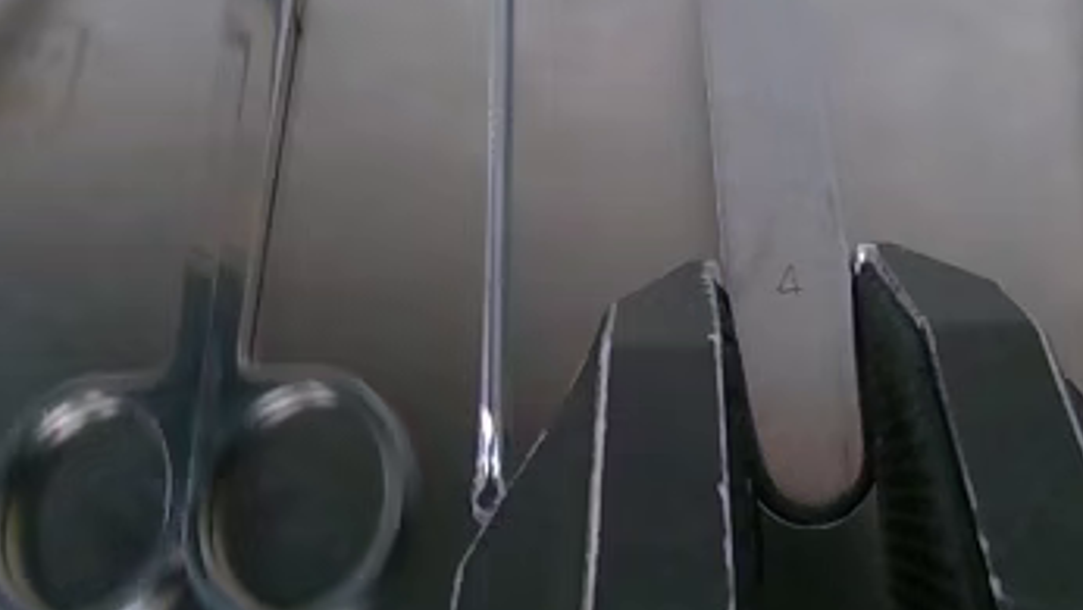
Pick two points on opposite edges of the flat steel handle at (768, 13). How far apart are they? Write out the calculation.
True size ≈ 1.1 cm
Opposite edges: (701, 21), (813, 8)
Apparent size = √((813 - 701)² + (21 - 8)²) = 113 px
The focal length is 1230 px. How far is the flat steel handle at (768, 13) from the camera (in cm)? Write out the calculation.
Depth = focal length · true size / apparent size = 1230 · 1.1 / 113 = 12.0 cm
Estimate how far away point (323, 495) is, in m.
0.113
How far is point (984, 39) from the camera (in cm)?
13.1
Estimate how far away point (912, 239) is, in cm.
12.1
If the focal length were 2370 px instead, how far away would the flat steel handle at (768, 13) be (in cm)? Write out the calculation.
Depth = focal length · true size / apparent size = 2370 · 1.1 / 113 = 23.1 cm
